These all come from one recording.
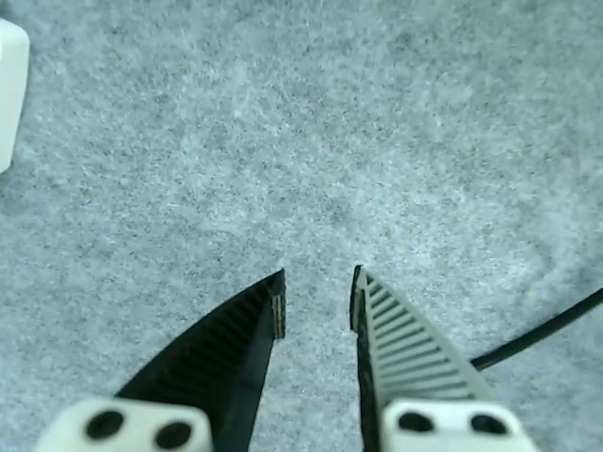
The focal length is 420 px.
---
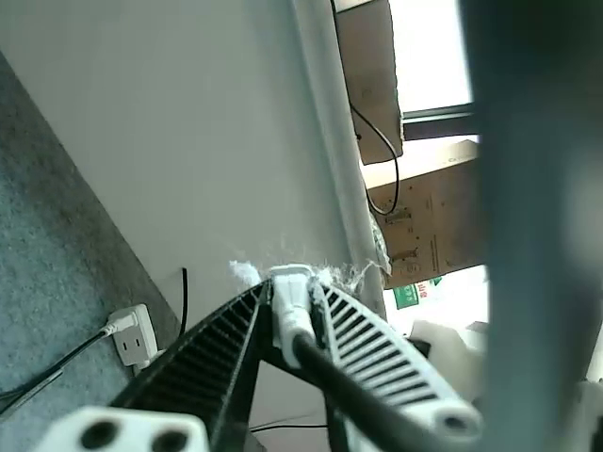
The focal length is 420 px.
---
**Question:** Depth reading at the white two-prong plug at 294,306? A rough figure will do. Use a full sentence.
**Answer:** The photo places the white two-prong plug at 294,306 at a depth of 118 mm.

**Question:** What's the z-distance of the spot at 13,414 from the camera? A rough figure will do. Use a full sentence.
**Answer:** The distance between the camera and the spot at 13,414 comes out to 255 mm.

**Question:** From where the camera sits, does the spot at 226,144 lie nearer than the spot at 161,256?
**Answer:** yes

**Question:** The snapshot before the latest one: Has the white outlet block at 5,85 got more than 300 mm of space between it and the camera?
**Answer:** no

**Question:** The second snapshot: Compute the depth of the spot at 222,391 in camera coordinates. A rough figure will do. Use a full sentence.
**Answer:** The estimated depth of the spot at 222,391 from the camera is 86 mm.

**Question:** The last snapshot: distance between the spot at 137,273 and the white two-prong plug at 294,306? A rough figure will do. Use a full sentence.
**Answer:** The Euclidean distance from the spot at 137,273 to the white two-prong plug at 294,306 measures 419 mm.

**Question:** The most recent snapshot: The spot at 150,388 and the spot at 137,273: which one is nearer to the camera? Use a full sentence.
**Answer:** Depth-wise, of the spot at 150,388 and the spot at 137,273, the nearer is the spot at 150,388.

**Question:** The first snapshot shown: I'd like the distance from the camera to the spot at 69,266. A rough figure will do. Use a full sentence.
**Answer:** The depth of the spot at 69,266 is 161 mm.

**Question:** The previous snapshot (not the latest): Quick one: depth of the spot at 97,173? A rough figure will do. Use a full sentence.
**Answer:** The distance from the camera to the spot at 97,173 is 145 mm.

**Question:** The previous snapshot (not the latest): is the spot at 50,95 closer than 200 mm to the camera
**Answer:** yes

